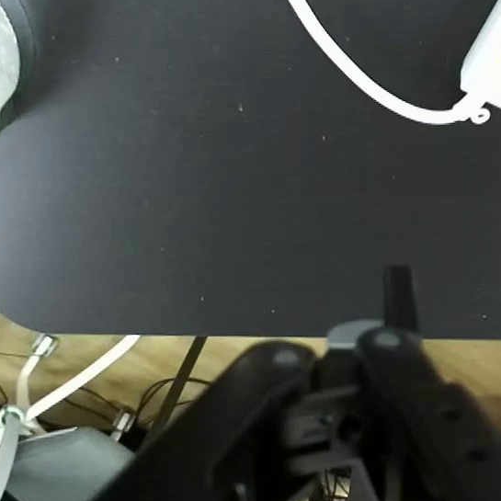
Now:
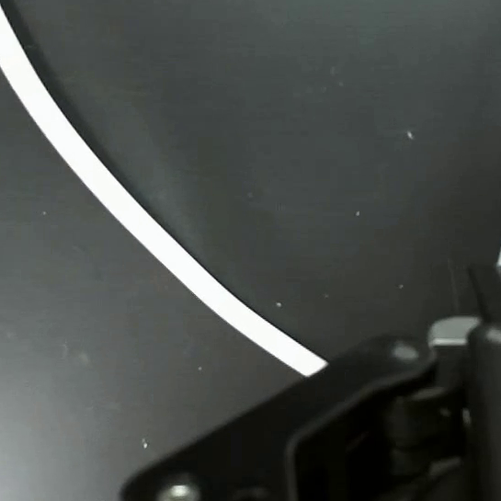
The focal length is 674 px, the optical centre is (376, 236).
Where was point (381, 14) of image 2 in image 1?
out of view
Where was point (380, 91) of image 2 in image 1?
out of view
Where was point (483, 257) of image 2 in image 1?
[468, 35]
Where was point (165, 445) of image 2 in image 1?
[253, 111]
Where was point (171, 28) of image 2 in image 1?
out of view
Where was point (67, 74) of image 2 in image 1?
out of view
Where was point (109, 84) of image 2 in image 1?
out of view
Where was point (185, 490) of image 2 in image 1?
on the gripper
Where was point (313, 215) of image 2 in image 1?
out of view
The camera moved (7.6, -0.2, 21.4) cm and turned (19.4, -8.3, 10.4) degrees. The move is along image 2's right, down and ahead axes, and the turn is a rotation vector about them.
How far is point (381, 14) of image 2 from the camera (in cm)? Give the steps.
Same point in image 1: out of view, so can't triangulate
Estimated depth ≈ 21.0 cm
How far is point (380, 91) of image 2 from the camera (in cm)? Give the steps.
Same point in image 1: out of view, so can't triangulate
Estimated depth ≈ 22.0 cm
